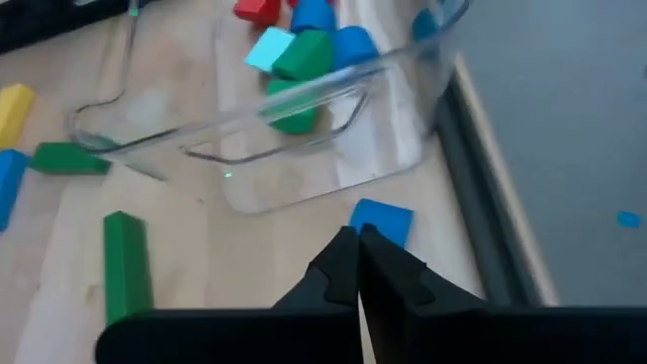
The breadth of the green block at 304,62 is about 1.4 inches.
Relative to the camera, the small blue block at 391,217 sits at a depth of 6.7 inches.
